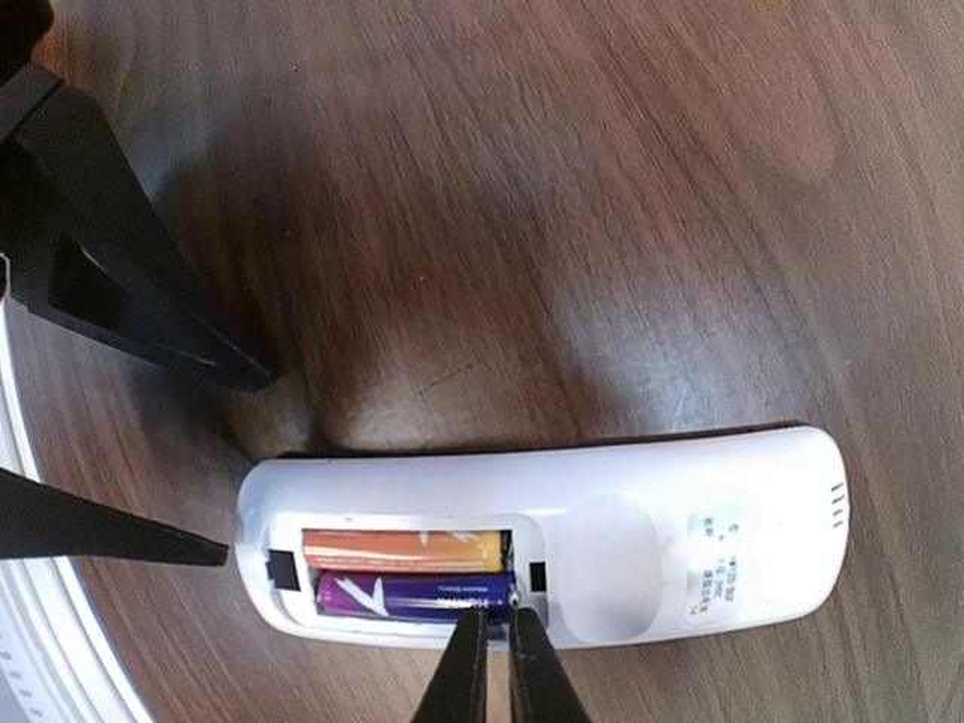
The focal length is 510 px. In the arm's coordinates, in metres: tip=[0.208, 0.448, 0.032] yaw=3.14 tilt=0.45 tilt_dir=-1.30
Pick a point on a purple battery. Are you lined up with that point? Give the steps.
Purple battery: pixel (416, 598)
Where the gripper would land: (498, 630)
Error right in the picture ≈ -0.016 m
Error up in the picture ≈ 0.006 m
Picture right, in the arm's axes = (cos(yaw), sin(yaw)) = (cos(3.14), sin(3.14)) = (-1.000, 0.002)
Picture up, in the arm's axes = (-sin(yaw), cos(yaw)) = (-0.002, -1.000)
Move = error right × picture right + error up × picture up = -0.016 × (-1.000, 0.002) + 0.006 × (-0.002, -1.000) = (0.016, -0.006) m
Goal = tip + move = (0.208, 0.448) + (0.016, -0.006) = (0.224, 0.442) m
Distance to move = √(0.016² + (-0.006)²) = 0.017 m
Lined up (within 0.02 m)? 0.017 < 0.02, so yes
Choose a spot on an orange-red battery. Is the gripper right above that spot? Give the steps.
Orange-red battery: pixel (363, 550)
Where the gripper would land: (498, 630)
Error right in the picture ≈ -0.027 m
Error up in the picture ≈ 0.015 m
Picture right, in the arm's axes = (cos(yaw), sin(yaw)) = (cos(3.14), sin(3.14)) = (-1.000, 0.002)
Picture up, in the arm's axes = (-sin(yaw), cos(yaw)) = (-0.002, -1.000)
Move = error right × picture right + error up × picture up = -0.027 × (-1.000, 0.002) + 0.015 × (-0.002, -1.000) = (0.027, -0.015) m
Goal = tip + move = (0.208, 0.448) + (0.027, -0.015) = (0.235, 0.433) m
Distance to move = √(0.027² + (-0.015)²) = 0.031 m
Lined up (within 0.02 m)? 0.031 ≥ 0.02, so no
